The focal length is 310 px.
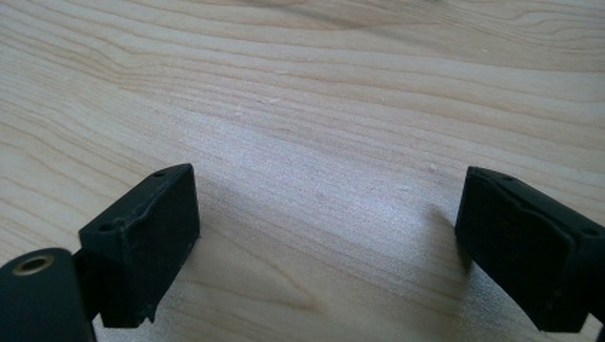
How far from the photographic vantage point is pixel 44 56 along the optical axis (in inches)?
5.27

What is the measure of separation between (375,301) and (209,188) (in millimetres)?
64

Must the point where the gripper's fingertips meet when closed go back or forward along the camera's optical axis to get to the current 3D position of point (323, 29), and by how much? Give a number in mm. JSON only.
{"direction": "forward", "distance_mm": 29}

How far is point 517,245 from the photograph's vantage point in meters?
0.068

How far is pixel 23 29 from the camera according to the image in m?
0.141

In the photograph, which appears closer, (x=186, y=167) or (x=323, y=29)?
(x=186, y=167)

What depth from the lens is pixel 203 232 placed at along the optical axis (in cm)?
10.0

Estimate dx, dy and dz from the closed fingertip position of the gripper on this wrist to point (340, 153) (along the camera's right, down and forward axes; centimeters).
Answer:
(0.5, -1.3, 0.1)

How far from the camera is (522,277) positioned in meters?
0.066

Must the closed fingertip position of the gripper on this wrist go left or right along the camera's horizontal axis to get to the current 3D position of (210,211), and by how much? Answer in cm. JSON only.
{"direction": "left", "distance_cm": 3.9}

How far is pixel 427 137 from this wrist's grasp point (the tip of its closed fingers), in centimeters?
4.3

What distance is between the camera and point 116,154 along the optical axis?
0.112 metres

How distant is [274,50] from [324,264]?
0.093 m

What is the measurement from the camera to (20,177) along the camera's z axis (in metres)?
0.108

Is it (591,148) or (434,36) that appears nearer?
(591,148)

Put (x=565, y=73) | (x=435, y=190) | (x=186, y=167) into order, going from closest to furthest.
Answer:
(x=186, y=167) < (x=435, y=190) < (x=565, y=73)

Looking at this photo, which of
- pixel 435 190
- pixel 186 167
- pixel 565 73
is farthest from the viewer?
pixel 565 73

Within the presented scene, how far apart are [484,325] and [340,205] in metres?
0.053

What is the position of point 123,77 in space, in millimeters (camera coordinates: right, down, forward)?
(-74, -39, 129)

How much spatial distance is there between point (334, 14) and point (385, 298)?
12.5 centimetres

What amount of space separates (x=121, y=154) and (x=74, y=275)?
7.0cm

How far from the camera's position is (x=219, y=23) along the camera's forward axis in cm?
14.3

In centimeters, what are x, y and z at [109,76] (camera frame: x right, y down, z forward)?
(-8.1, -4.0, 12.9)

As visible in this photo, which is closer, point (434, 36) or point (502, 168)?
point (502, 168)

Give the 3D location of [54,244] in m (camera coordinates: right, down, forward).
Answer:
(-0.079, 0.024, 0.098)

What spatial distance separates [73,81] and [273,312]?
12.2 cm

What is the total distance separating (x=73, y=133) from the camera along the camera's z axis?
0.116m
